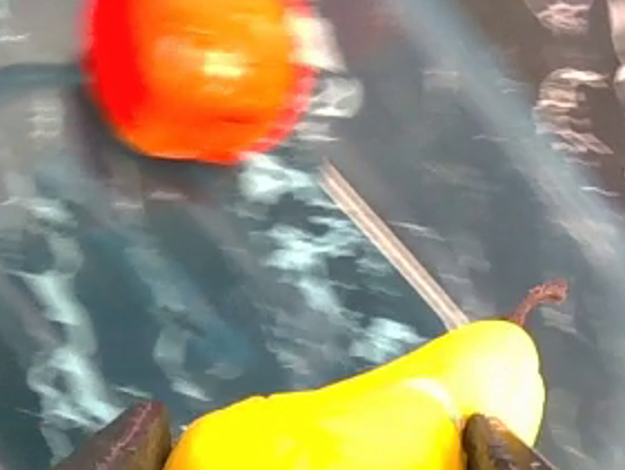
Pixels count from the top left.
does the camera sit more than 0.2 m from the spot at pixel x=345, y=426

no

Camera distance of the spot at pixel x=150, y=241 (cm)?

That's 33.7 cm.

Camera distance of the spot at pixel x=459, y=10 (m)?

Roughly 0.435 m from the viewpoint.

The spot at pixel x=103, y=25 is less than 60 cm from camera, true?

yes

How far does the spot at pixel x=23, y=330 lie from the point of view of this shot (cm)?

Depth: 30.8 cm.

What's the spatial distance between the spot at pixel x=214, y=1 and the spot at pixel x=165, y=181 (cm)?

Roughly 7.6 cm in a straight line.

